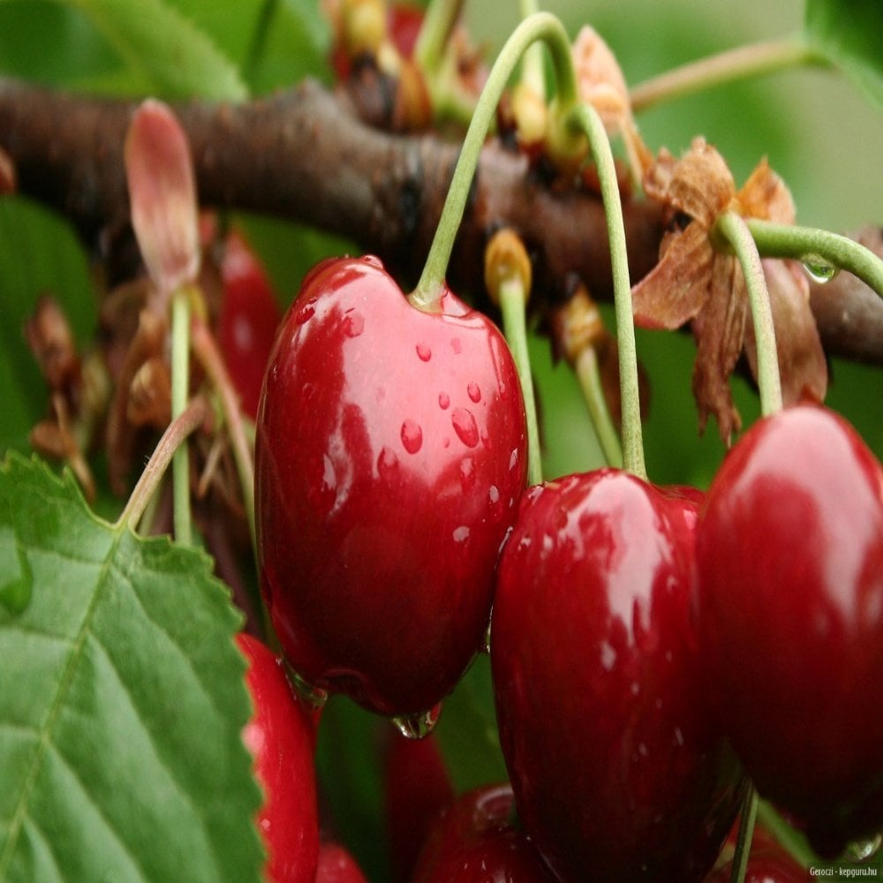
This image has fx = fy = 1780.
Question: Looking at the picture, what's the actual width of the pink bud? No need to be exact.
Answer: 4 millimetres

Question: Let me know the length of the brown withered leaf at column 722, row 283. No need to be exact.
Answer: 17 millimetres

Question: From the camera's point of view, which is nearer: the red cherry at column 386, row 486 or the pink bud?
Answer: the red cherry

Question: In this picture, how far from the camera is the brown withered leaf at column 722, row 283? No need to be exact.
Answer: 107 millimetres

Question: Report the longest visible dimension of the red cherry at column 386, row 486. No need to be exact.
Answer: 23 millimetres

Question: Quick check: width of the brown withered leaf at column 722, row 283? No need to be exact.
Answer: 10 millimetres

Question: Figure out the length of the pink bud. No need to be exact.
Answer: 14 millimetres

